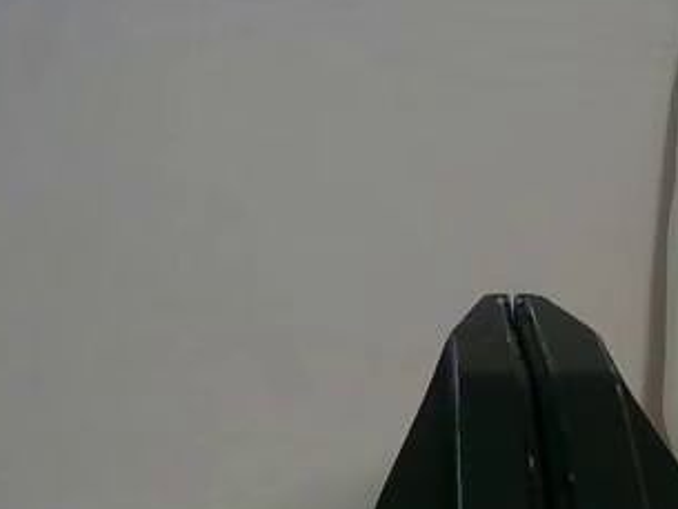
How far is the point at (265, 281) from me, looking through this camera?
The camera is 40.1 cm from the point at (265, 281).

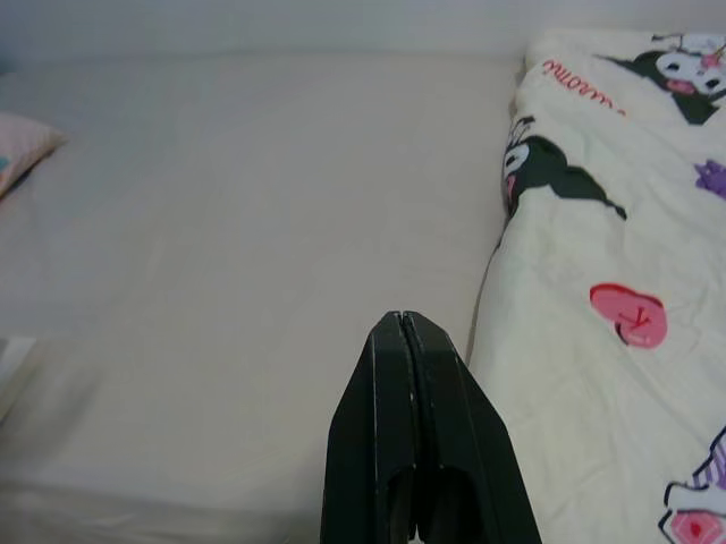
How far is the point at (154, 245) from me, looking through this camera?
The camera is 57.3 cm from the point at (154, 245).

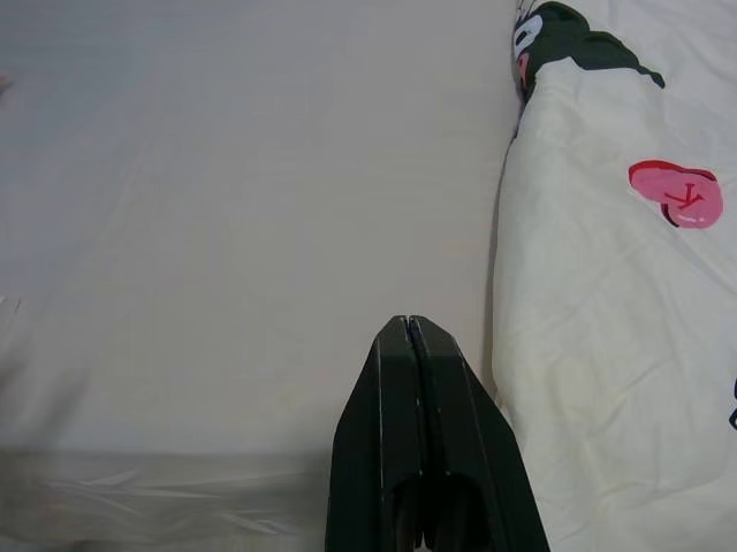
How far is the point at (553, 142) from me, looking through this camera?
The camera is 38.9 cm from the point at (553, 142).

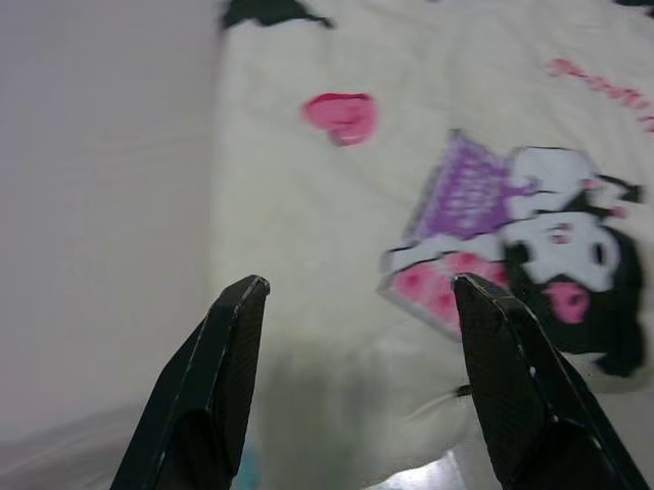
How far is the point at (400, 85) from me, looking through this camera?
The camera is 43.2 cm from the point at (400, 85).

